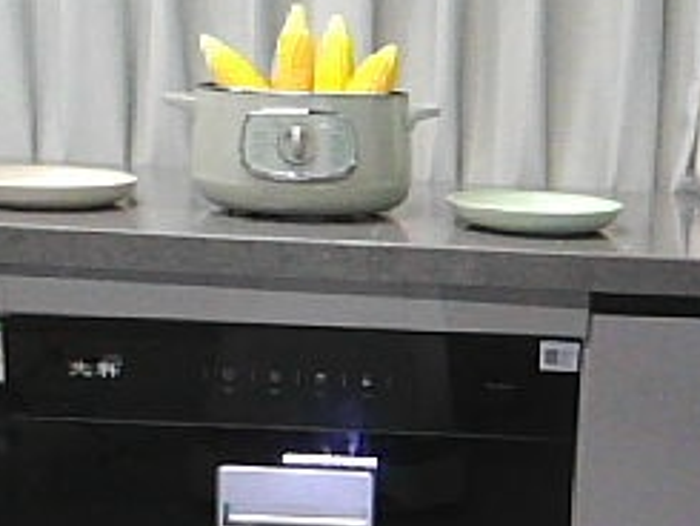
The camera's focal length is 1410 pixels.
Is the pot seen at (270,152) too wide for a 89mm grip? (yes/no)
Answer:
Yes.
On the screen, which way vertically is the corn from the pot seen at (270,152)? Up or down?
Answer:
Up.
